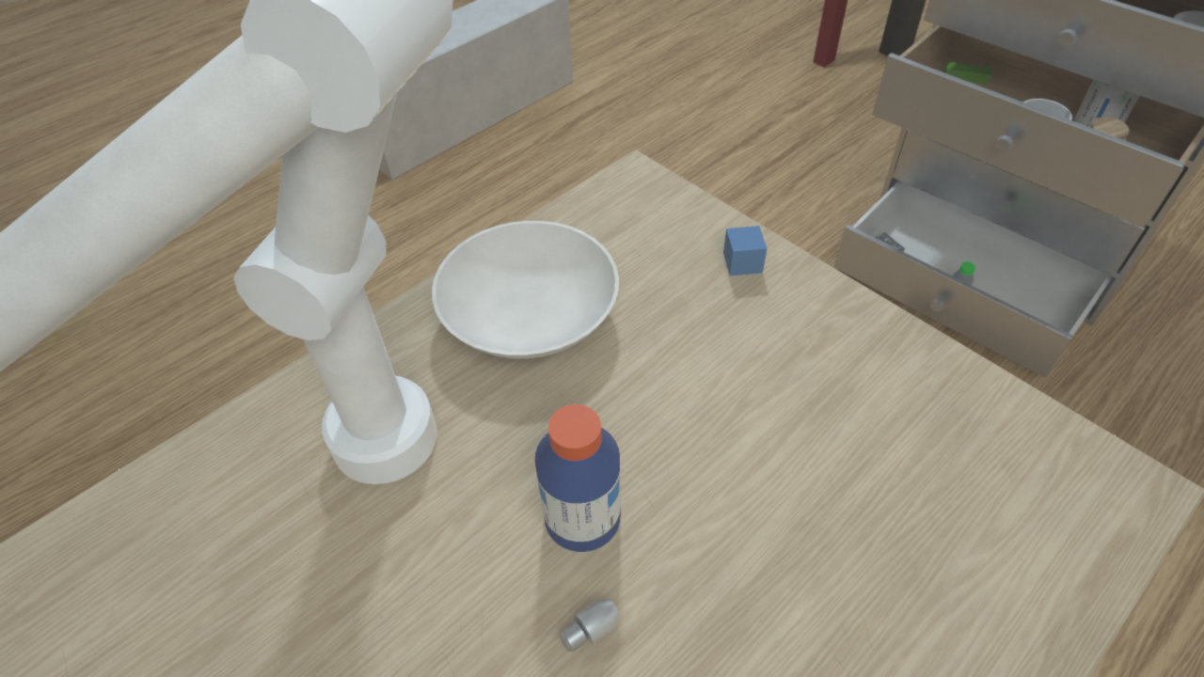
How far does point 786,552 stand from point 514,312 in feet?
0.923

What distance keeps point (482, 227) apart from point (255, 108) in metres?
1.751

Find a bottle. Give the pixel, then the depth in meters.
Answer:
(578,480), 0.461 meters

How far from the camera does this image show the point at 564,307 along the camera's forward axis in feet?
2.147

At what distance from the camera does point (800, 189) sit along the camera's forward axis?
2.103 m

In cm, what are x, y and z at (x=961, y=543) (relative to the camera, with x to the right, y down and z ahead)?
(23.2, 13.2, 51.9)

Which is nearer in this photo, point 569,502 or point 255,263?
point 255,263

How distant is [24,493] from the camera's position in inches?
61.64

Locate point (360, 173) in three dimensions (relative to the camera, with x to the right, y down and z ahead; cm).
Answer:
(-10.8, -7.4, 36.1)

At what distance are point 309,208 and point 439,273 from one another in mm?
265

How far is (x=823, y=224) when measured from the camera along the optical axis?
2.014m

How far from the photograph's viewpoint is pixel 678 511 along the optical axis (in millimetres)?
538

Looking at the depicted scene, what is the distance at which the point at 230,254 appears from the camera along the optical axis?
6.538 ft

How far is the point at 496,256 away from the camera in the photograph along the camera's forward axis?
67.6 cm

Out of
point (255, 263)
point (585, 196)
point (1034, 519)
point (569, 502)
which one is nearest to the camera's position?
point (255, 263)

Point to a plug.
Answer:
(591,624)

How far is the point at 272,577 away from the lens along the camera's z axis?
1.687 ft

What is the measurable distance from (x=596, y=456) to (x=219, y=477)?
0.285 meters

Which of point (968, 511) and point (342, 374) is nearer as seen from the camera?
point (342, 374)
